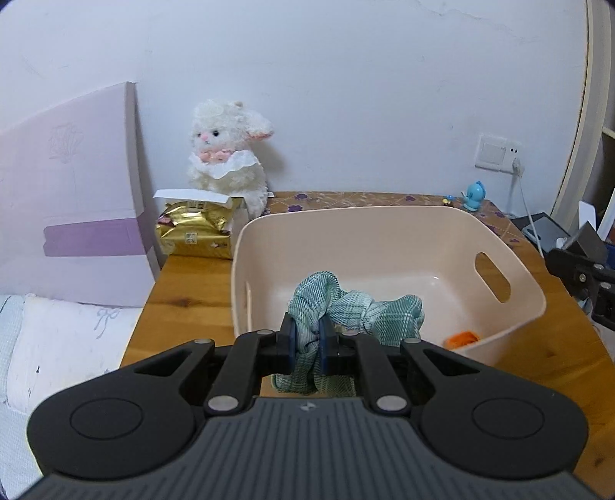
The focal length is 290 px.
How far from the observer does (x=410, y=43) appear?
1.413 feet

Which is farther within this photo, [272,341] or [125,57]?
[125,57]

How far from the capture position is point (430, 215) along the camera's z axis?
0.344 meters

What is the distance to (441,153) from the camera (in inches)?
22.74

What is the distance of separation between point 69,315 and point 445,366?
89.0cm

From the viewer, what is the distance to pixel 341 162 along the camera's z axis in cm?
58.7

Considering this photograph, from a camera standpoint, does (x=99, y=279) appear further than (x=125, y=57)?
Yes

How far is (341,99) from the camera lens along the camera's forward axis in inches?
19.92

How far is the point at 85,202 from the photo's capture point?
0.492m

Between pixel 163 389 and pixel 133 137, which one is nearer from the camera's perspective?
pixel 163 389

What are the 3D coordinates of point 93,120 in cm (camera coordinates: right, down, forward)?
(-44.5, -27.1, 42.4)

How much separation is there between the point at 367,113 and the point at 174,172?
1.409 ft

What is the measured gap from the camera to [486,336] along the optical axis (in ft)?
0.959

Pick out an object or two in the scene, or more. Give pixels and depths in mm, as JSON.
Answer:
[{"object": "lilac board", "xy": [73, 185], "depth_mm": 472}, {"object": "green checked scrunchie", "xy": [361, 312], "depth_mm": 134}, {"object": "white plush lamb", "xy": [227, 154], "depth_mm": 453}, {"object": "gold packet", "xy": [194, 233], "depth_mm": 413}, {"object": "beige bin", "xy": [511, 308], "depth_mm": 256}, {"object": "wooden table", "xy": [185, 296], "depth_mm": 366}]

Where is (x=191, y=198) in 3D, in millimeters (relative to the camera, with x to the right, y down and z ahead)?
(-170, -77, 390)

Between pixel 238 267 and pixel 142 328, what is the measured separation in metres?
0.185

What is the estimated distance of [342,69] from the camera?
468 mm
